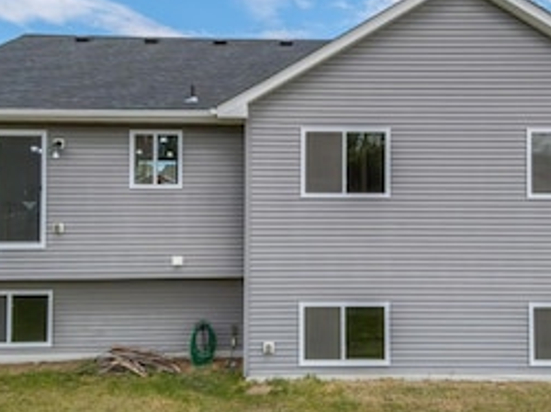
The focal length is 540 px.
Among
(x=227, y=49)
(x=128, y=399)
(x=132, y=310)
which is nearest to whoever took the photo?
(x=128, y=399)

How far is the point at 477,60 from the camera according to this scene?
8341 mm

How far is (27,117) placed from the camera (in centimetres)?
901

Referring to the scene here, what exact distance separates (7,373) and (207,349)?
3.20 metres

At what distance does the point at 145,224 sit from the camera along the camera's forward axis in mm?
9355

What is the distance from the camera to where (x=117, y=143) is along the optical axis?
9335 millimetres

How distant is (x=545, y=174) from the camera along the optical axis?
8353 millimetres

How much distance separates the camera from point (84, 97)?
9.29 metres

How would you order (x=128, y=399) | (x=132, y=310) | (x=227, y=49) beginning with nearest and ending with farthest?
(x=128, y=399) < (x=132, y=310) < (x=227, y=49)

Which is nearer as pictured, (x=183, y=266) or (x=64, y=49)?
(x=183, y=266)

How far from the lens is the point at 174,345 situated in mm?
9993

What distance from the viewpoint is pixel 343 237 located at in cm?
864

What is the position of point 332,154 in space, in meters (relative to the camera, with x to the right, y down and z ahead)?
(0.96, -0.85, 8.63)

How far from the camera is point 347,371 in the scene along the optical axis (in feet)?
28.7

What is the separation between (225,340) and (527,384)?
16.8ft

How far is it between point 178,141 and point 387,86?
11.9ft

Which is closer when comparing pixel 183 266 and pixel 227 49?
pixel 183 266

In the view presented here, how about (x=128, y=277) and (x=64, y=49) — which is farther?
(x=64, y=49)

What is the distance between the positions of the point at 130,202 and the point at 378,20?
16.6ft

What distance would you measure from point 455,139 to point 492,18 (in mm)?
2029

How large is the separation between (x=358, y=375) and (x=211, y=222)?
3.48 metres

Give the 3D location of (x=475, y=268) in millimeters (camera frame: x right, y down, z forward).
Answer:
(3227, 982, 8476)

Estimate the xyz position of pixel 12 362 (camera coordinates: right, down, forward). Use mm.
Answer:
(-4467, 2665, 9958)
